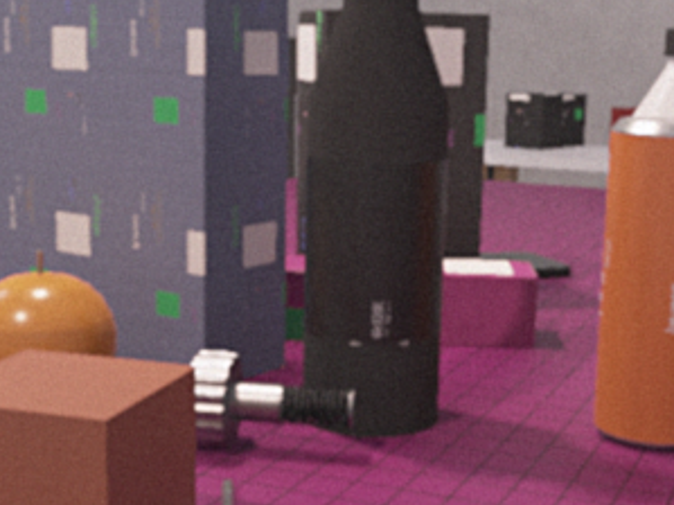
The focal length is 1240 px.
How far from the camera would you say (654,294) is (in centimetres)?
48.9

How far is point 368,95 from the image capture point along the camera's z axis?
493mm

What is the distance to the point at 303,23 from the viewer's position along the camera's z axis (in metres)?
0.756

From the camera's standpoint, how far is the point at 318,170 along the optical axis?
509 millimetres

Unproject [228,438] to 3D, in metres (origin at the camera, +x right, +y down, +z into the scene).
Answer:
(-0.043, 0.074, 0.493)

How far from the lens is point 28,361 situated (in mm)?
394

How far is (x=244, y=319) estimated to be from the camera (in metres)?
0.594

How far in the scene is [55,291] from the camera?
52.5cm

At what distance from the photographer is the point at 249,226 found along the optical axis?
589mm

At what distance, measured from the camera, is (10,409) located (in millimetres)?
344
